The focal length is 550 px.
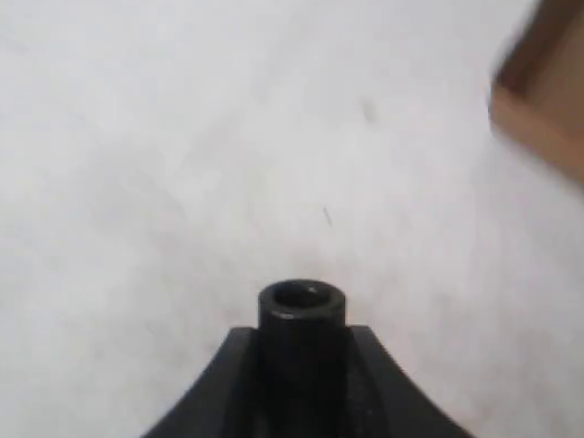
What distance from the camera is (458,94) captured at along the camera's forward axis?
0.881 ft

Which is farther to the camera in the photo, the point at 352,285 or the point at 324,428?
the point at 352,285

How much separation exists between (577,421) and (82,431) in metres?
0.262

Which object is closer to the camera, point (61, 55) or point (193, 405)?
point (193, 405)

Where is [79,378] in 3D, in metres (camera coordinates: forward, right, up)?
(0.327, -0.125, -0.094)

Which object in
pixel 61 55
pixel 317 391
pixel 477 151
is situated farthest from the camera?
pixel 61 55

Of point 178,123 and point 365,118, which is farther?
point 178,123

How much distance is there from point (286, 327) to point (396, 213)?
18.2 centimetres

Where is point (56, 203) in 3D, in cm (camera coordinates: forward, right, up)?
(35.1, -14.9, 1.0)

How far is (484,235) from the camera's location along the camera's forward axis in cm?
26.0

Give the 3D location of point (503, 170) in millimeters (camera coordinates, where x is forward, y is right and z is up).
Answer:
(259, 101, 23)

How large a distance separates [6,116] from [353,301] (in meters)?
0.268

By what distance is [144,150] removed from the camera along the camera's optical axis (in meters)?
0.332

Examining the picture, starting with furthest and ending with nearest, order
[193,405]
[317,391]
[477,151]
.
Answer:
1. [477,151]
2. [317,391]
3. [193,405]

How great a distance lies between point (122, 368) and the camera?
318mm

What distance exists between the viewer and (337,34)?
0.293 m

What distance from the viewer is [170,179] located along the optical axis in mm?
323

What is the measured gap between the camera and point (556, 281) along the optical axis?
24.7cm

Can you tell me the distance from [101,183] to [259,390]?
26.5 centimetres

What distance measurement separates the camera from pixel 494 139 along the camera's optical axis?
0.261 meters

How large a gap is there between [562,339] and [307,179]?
0.472ft

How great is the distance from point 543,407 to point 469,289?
0.059 m

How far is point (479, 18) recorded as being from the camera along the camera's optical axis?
26.6 cm
